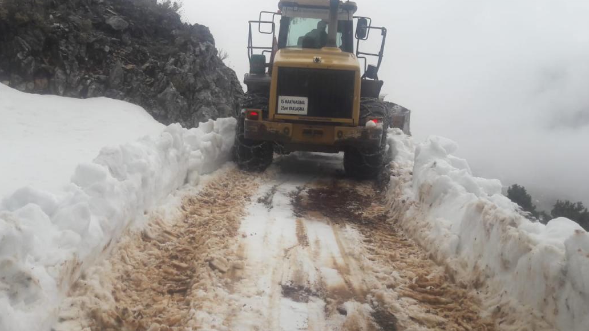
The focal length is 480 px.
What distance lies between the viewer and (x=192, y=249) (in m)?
4.54

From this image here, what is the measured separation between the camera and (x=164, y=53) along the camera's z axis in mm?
14834

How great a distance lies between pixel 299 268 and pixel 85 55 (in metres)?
11.1

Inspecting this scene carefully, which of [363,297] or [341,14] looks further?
[341,14]

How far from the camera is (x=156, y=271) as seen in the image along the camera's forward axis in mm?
3984

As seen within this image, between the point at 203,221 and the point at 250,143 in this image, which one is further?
the point at 250,143

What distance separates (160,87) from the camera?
14.0 meters

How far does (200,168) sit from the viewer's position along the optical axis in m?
7.22

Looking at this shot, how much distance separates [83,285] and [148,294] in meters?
0.50

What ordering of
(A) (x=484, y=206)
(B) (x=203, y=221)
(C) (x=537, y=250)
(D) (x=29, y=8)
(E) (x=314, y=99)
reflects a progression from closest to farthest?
1. (C) (x=537, y=250)
2. (A) (x=484, y=206)
3. (B) (x=203, y=221)
4. (E) (x=314, y=99)
5. (D) (x=29, y=8)

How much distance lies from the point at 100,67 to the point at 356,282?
11.4 meters

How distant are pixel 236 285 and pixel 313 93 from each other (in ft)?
16.8

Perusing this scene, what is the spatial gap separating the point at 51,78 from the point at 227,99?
539 centimetres

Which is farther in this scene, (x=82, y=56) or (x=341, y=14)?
(x=82, y=56)

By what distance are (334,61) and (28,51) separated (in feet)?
25.4

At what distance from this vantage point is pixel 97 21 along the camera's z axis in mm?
14260

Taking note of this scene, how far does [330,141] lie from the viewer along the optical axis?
844 cm

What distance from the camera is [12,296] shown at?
2.66m

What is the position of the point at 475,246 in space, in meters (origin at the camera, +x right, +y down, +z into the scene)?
(1.62, 0.72, 4.27)

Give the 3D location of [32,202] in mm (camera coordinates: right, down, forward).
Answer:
(-1913, 272, 3518)

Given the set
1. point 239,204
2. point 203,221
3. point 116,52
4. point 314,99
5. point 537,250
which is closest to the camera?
point 537,250

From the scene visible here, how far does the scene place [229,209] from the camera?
602cm

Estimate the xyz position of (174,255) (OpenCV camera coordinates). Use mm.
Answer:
(-1091, 819, 4385)
